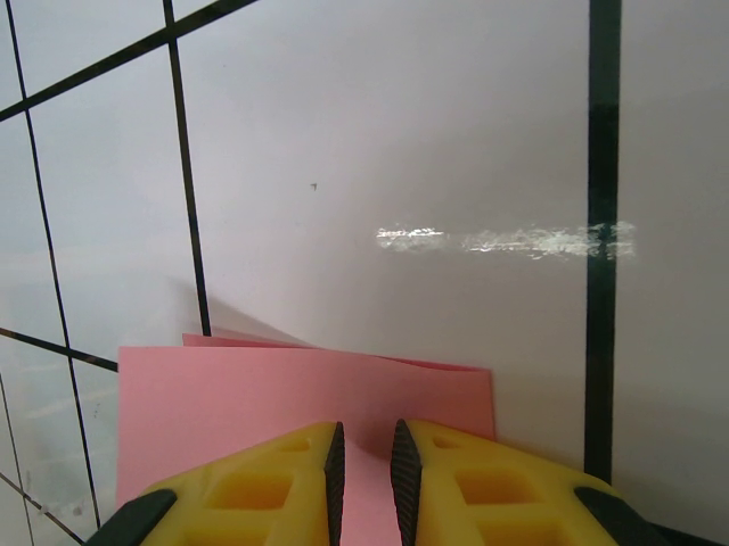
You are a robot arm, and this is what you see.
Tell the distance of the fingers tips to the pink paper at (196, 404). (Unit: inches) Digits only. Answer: 2.5
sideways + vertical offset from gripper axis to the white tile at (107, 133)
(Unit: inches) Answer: 3.3 to the left / 2.0 up
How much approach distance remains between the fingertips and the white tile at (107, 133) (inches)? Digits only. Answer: 3.1
